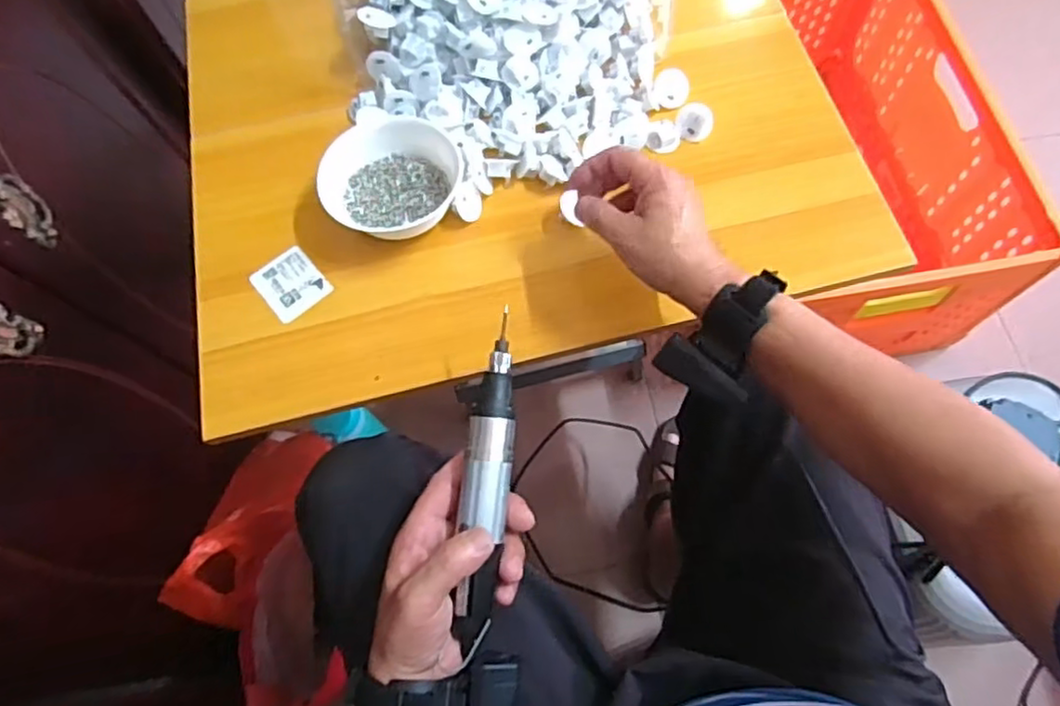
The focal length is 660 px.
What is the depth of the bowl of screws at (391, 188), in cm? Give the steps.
Edge pixels: (315, 177), (460, 177)
Actual size: about 12.5 cm
Size in the image = 460 - 315 = 145 px
Distance = focal length * actual size / size in the image = 660 * 12.5 / 145 = 56.9 cm
